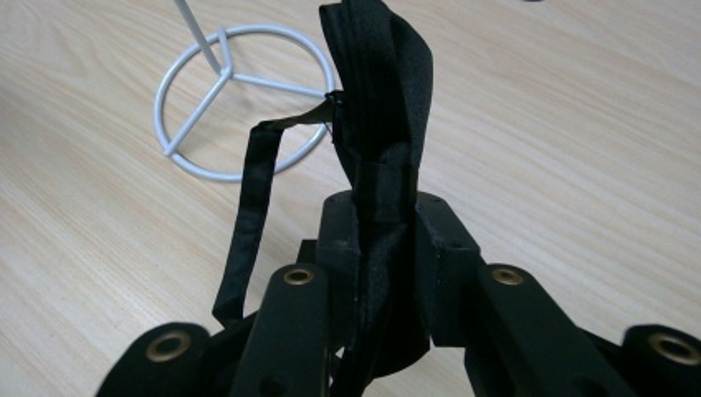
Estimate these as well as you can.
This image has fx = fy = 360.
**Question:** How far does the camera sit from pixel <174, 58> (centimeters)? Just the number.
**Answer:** 28.5

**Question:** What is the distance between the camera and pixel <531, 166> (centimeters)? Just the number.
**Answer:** 23.8

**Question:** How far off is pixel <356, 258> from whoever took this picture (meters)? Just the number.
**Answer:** 0.075

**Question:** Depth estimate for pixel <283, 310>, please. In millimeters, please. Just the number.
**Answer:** 61

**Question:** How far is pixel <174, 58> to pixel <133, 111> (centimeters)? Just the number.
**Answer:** 5.4

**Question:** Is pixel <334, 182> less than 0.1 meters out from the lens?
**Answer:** No

